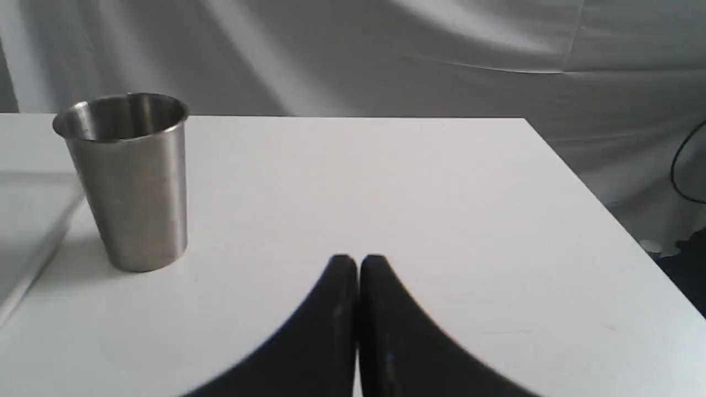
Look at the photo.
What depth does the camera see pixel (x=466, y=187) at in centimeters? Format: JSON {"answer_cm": 53.9}
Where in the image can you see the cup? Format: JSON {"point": [130, 182]}
